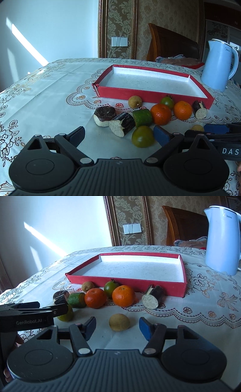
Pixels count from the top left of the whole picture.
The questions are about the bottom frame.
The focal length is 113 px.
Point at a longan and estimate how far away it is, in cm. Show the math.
Position in the image: (119, 322)
Edge pixels: (109, 325), (129, 319)
Size in pixels = √((129 - 109)² + (325 - 319)²) = 21 px
True size ≈ 3.1 cm
Depth = focal length · true size / size in pixels = 113 · 3.1 / 21 = 16.7 cm
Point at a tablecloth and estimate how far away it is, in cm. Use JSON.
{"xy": [196, 313], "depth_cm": 16.0}
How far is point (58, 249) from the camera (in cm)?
89.6
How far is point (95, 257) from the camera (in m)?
0.431
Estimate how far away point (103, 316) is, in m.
0.200
